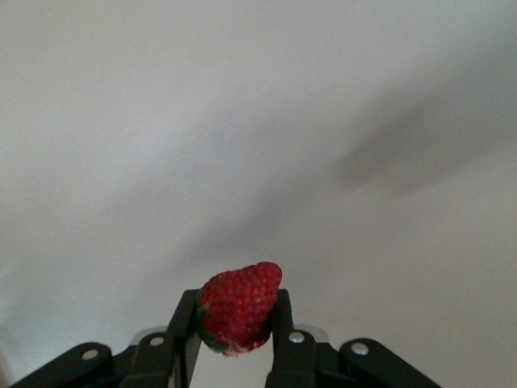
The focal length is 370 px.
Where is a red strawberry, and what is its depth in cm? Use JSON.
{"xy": [235, 302], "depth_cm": 13.5}
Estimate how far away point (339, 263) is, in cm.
25.2
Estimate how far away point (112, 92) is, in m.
0.258
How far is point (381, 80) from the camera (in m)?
0.206
